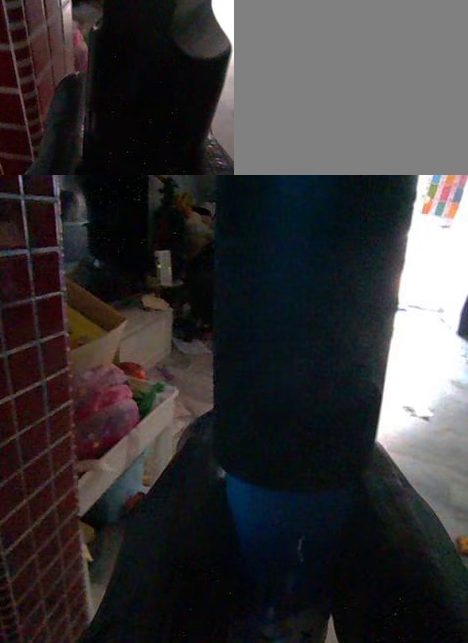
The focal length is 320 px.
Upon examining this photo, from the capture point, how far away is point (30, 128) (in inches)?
13.68

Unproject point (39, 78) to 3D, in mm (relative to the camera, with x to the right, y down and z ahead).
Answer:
(-83, -9, 338)

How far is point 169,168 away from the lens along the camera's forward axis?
0.060 metres

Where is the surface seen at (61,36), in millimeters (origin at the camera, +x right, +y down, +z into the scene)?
(-72, -65, 406)

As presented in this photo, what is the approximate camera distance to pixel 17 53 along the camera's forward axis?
301 millimetres

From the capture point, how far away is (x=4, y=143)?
364mm

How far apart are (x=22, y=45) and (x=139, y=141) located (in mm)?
265

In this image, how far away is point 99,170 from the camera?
62 mm

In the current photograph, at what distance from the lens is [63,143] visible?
6.6 centimetres

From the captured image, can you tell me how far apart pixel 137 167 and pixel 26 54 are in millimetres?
268

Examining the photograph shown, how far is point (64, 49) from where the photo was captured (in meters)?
0.422

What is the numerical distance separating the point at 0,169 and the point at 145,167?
382 mm

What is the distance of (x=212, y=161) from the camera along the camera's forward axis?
0.214ft

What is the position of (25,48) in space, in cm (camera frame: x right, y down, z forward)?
(-8.8, -3.7, 30.3)

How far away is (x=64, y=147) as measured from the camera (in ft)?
0.213
